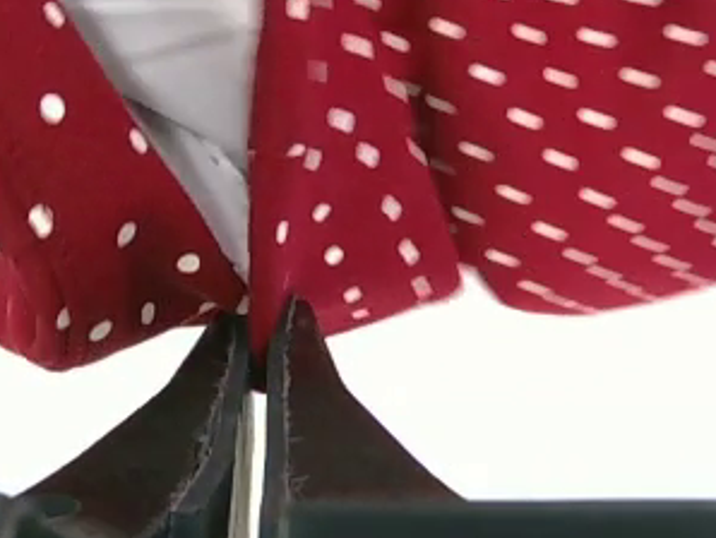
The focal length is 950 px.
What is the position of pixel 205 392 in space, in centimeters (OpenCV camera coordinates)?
(-1.7, 1.3, 10.4)

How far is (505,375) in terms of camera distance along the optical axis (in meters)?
0.282

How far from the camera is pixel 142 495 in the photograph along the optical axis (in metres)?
0.077

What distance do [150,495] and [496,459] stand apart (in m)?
0.225

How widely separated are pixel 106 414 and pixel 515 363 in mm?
118

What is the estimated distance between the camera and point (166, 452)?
0.088m

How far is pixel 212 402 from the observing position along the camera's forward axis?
10.1 centimetres

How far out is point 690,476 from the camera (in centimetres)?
30.1

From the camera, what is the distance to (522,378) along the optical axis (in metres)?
0.283

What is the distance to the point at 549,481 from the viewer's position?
0.295 meters

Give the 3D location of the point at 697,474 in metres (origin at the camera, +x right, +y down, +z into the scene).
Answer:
(0.104, 0.062, 0.301)

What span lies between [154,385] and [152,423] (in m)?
0.177

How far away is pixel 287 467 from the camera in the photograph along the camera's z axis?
0.277 ft

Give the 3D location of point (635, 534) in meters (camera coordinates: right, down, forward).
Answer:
(0.009, 0.009, 0.034)

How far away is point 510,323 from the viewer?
27.7 centimetres
